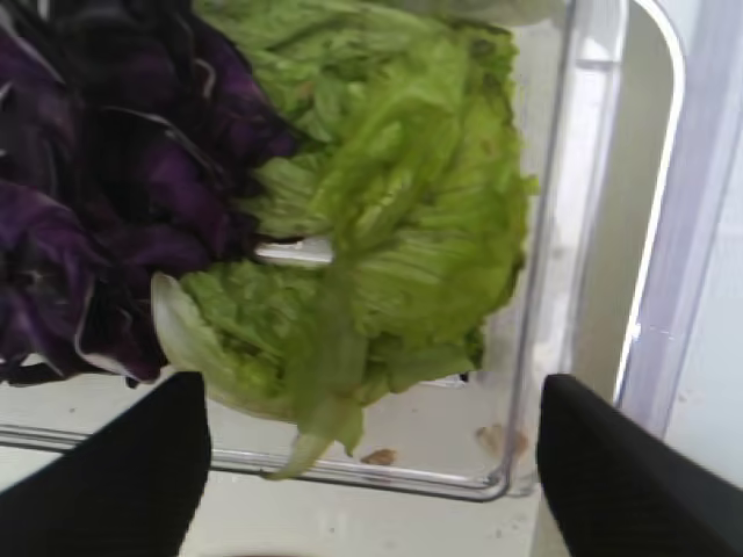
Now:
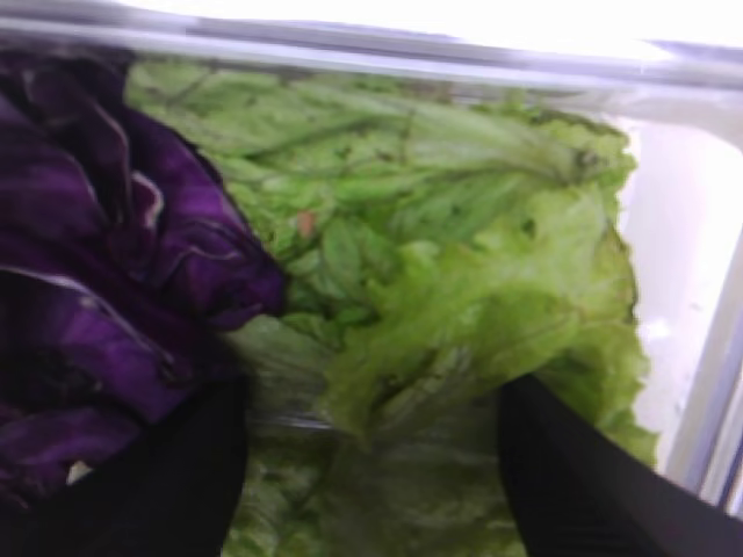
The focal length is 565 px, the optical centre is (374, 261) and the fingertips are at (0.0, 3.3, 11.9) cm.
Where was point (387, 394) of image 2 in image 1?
[358, 212]
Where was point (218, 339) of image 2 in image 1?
[249, 175]
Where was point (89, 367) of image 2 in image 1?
[165, 197]
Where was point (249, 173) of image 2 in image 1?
[267, 58]
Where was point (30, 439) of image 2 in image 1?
[127, 242]
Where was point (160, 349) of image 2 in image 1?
[214, 163]
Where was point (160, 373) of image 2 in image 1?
[212, 188]
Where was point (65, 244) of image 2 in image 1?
[155, 108]
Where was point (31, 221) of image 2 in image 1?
[134, 89]
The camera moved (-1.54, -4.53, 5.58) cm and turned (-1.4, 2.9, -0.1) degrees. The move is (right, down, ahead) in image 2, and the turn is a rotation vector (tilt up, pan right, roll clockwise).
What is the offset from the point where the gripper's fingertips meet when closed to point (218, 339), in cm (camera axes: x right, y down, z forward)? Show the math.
Same point in image 1: (249, 175)
Lens distortion: small
Corrected for the turn = (249, 175) rotated by (1.4, -2.9, 0.1) degrees = (218, 159)
Shift in y = 159 - 339 = -180 px
Pixels from centre = 159 - 261 = -102 px
Depth = (focal length · move down - pixels from centre · move ahead) / shift = (565 · (-4.53) - (-102) · 5.58) / (-180) = (-2559.45 - (-569.16)) / (-180) = -1990.29 / (-180) = 11.1 cm
Right of the camera = (x - centre x) · depth / focal length = (218 - 374) · 11.1 / 565 = -3.1 cm
Down from the camera = (y - centre y) · depth / focal length = (339 - 261) · 11.1 / 565 = 1.5 cm
Offset = (right, down, depth) - fingertips = (-3.1, 1.5, 11.1) - (0.0, 3.3, 11.9) = (-3.1, -1.8, -0.8) cm
Between the fingers? no
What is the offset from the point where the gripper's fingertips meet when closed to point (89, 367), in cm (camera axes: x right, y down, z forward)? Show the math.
Same point in image 1: (165, 197)
Lens distortion: small
Corrected for the turn = (165, 197) rotated by (1.4, -2.9, 0.1) degrees = (131, 181)
Shift in y = 181 - 367 = -186 px
Pixels from centre = 181 - 261 = -80 px
Depth = (focal length · move down - pixels from centre · move ahead) / shift = (565 · (-4.53) - (-80) · 5.58) / (-186) = (-2559.45 - (-446.4)) / (-186) = -2113.05 / (-186) = 11.4 cm
Right of the camera = (x - centre x) · depth / focal length = (89 - 374) · 11.4 / 565 = -5.8 cm
Down from the camera = (y - centre y) · depth / focal length = (367 - 261) · 11.4 / 565 = 2.1 cm
Offset = (right, down, depth) - fingertips = (-5.8, 2.1, 11.4) - (0.0, 3.3, 11.9) = (-5.8, -1.2, -0.5) cm
Between the fingers? no
